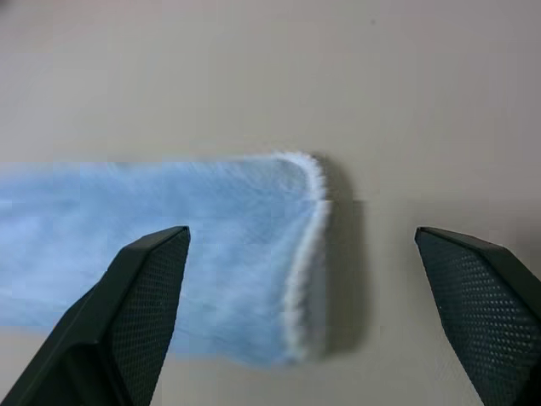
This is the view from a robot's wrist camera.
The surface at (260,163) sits 16.5 cm from the camera.
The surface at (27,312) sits 20.2 cm from the camera.
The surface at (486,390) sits 7.1 cm from the camera.
